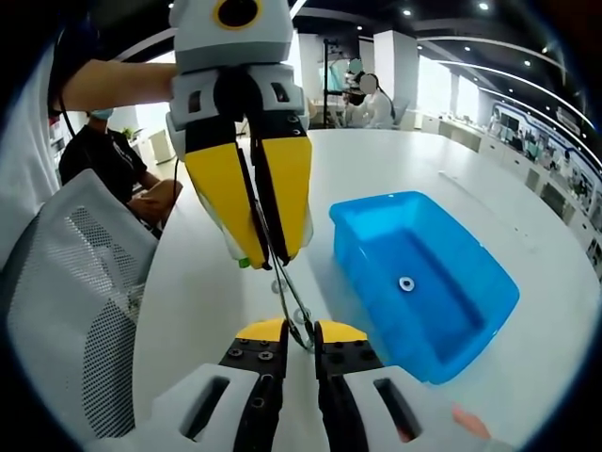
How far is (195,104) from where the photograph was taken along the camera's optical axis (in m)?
0.076

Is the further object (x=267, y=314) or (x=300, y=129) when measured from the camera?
(x=267, y=314)

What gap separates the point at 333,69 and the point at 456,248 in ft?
6.254

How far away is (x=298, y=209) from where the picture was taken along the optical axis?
0.071 m

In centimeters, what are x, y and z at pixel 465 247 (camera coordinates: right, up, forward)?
(15.8, -1.6, 14.7)

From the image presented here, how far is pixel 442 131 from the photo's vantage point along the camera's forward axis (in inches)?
81.03

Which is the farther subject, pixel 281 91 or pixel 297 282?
pixel 297 282

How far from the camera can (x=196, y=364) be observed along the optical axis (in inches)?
4.47

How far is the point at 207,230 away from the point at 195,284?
0.090 meters

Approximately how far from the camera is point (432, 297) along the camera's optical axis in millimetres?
152

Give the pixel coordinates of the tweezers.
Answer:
[287, 291]

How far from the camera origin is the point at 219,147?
6.9cm

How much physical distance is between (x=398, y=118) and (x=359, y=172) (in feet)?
6.332

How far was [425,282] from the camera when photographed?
0.165 meters

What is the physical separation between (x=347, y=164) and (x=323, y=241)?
0.806 feet

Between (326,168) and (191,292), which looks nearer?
(191,292)

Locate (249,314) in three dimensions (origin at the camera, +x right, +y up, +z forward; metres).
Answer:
(-0.045, -0.071, 0.154)

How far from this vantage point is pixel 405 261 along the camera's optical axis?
18.9 cm
